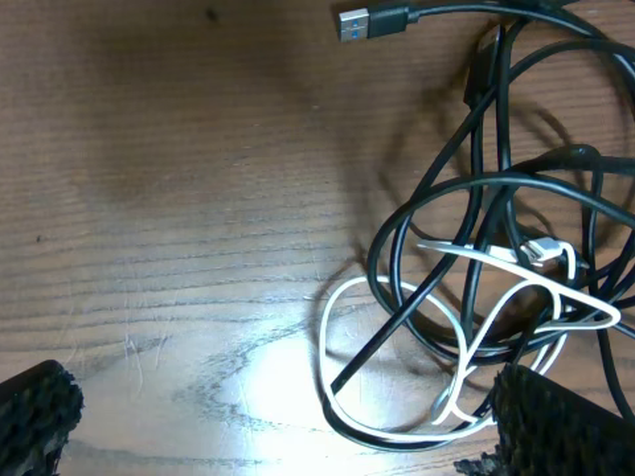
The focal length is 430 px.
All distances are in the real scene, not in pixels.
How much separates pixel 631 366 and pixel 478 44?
20.2 cm

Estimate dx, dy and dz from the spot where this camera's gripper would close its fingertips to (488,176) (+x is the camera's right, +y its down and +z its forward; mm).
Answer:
(65, -54, 52)

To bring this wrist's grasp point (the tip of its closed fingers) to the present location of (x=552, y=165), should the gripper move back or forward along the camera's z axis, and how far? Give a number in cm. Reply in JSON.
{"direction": "forward", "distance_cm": 4.7}

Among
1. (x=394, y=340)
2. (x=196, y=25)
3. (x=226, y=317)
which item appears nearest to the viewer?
(x=196, y=25)

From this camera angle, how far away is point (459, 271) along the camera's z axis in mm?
227

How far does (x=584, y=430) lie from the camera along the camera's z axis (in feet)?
0.239

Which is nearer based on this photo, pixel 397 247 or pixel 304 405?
pixel 397 247

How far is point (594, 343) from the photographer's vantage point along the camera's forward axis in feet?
0.821

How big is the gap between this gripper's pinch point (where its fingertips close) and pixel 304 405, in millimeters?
137

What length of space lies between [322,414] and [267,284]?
77 mm

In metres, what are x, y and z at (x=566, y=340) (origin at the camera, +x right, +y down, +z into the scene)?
(0.137, 0.057, 0.247)

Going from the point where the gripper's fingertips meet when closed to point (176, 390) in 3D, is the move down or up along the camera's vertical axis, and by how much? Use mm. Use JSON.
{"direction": "down", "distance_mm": 42}

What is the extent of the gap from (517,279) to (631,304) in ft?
0.159

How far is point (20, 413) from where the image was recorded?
75mm

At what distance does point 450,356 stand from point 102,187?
18.2 centimetres

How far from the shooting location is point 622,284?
8.62 inches

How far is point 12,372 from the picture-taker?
189 mm

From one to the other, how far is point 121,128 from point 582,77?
223 millimetres

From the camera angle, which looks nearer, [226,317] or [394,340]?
[226,317]

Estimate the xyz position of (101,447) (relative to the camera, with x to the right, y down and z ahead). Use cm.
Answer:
(-10.8, 10.4, 20.5)

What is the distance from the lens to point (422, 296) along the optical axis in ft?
0.539

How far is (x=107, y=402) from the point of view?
20.1 cm

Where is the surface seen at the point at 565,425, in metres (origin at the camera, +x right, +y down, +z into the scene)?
(0.043, 0.033, 0.077)

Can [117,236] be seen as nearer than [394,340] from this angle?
Yes

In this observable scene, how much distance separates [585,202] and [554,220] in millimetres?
93

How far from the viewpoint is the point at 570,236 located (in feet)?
0.773

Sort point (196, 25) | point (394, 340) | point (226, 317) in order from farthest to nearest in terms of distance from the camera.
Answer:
point (394, 340) → point (226, 317) → point (196, 25)
